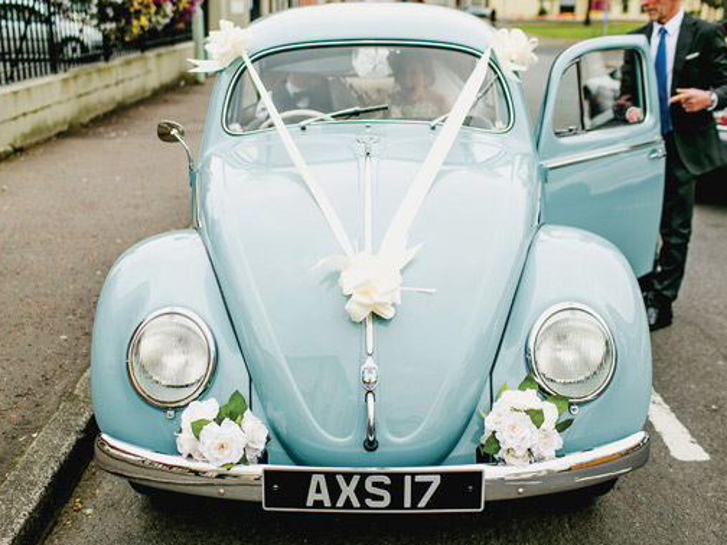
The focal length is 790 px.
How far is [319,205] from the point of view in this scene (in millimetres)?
2964

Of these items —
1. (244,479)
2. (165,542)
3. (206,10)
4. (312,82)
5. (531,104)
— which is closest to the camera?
(244,479)

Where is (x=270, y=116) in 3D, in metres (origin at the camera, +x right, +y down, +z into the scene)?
(-0.45, -0.75, 3.79)

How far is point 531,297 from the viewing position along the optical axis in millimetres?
2684

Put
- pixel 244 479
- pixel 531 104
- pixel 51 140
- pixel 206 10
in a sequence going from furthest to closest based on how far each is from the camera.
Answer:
pixel 206 10, pixel 531 104, pixel 51 140, pixel 244 479

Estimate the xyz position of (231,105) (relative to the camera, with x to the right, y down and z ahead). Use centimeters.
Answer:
(-65, -82, 386)

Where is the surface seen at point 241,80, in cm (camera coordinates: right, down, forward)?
(-61, -96, 393)

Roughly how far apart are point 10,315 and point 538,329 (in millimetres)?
3180

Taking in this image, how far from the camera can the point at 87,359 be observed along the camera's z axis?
398 centimetres

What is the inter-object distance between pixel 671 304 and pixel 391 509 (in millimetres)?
3083

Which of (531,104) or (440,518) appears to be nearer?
(440,518)

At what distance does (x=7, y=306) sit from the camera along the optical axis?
15.0 feet

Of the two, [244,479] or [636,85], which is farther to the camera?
[636,85]

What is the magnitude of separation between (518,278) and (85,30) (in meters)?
9.82

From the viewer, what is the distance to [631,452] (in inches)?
98.2

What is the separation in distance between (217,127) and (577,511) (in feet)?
7.68

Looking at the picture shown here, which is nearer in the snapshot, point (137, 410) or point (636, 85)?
point (137, 410)

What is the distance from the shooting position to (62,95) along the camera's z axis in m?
9.79

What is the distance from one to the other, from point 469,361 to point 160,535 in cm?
129

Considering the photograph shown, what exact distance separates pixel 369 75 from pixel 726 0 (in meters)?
48.9

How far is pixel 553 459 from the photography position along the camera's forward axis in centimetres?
241

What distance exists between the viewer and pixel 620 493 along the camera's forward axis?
3102 mm

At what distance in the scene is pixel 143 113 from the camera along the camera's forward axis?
465 inches
